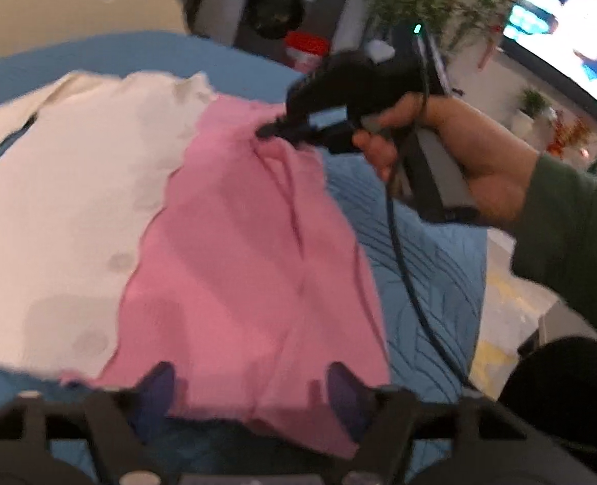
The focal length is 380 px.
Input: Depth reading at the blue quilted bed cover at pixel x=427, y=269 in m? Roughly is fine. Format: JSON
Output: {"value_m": 0.40}
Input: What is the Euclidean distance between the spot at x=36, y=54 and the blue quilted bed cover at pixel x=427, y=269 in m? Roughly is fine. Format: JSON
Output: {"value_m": 0.85}
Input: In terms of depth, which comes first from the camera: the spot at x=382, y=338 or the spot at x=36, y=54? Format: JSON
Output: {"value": "spot at x=382, y=338"}
